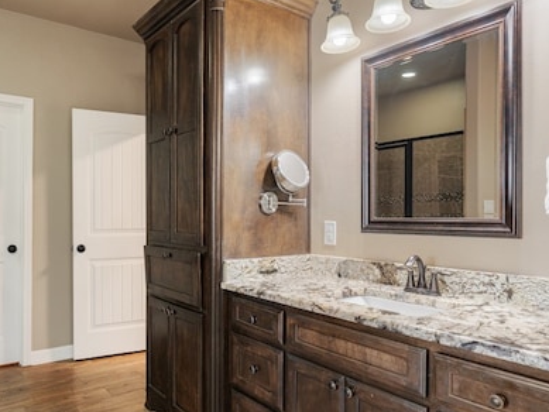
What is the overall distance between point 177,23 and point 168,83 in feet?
1.01

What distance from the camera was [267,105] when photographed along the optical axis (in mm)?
2317

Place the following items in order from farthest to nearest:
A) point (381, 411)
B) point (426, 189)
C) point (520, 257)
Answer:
point (426, 189) > point (520, 257) > point (381, 411)

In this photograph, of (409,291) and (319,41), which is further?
(319,41)

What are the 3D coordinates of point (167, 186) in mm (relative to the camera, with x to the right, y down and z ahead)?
(-595, -102, 2429)

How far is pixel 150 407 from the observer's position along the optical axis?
103 inches

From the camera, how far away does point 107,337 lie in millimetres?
3630

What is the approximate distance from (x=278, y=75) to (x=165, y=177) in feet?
2.67

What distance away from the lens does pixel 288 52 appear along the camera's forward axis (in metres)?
2.42

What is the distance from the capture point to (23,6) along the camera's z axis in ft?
10.8

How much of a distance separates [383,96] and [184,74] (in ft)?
3.29

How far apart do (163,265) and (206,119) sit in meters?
0.89

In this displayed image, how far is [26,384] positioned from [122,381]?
2.16 ft

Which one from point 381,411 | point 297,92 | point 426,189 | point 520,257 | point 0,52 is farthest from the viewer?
point 0,52

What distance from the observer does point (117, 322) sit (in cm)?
369

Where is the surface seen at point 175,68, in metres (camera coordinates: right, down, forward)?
(-0.53, -0.73, 2.39)

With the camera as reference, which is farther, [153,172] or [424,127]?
[153,172]

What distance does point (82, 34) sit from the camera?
3687mm

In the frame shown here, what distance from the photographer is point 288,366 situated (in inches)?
68.9

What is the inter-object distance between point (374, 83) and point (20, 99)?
2711 millimetres

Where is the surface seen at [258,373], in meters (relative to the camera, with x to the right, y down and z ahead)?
(-0.07, 0.73, 1.89)

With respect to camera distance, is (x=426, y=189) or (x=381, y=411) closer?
(x=381, y=411)

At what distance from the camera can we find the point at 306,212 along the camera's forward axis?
2507 millimetres
